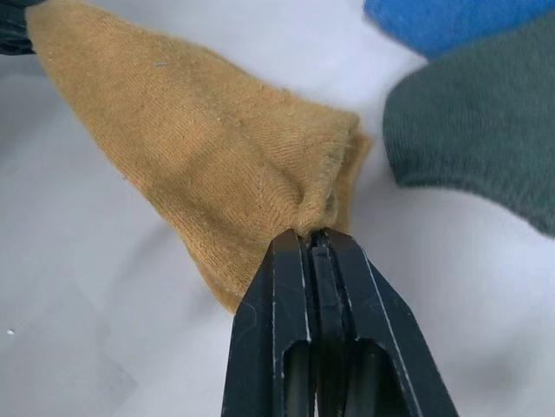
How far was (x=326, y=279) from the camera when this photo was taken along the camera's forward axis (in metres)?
0.07

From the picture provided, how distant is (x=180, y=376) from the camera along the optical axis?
0.14 meters

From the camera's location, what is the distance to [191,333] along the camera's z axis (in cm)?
13.9

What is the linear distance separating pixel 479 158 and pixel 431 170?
0.02 metres

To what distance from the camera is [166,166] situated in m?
0.13

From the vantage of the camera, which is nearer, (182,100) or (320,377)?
(320,377)

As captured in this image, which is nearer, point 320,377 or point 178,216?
point 320,377

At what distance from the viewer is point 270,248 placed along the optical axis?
79mm

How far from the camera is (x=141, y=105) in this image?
0.14 metres

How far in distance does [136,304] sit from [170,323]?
0.061 feet

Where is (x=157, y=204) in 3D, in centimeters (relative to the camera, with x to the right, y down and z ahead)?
(-4.1, -0.1, 12.1)

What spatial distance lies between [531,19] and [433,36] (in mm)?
39

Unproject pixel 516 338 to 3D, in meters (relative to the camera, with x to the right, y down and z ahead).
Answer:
(0.088, 0.047, 0.122)

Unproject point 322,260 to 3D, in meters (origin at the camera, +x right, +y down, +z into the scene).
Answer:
(0.011, 0.011, 0.074)

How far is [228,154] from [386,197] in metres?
0.07

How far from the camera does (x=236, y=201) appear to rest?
4.64 inches

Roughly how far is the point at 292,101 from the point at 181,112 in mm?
48

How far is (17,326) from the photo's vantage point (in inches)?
6.04

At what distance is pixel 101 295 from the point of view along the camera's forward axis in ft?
0.50

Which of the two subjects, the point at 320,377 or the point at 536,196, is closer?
the point at 320,377

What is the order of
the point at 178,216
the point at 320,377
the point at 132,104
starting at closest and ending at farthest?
the point at 320,377, the point at 178,216, the point at 132,104

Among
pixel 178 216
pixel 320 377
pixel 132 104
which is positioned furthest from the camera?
pixel 132 104

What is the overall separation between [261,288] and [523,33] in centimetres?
16.1
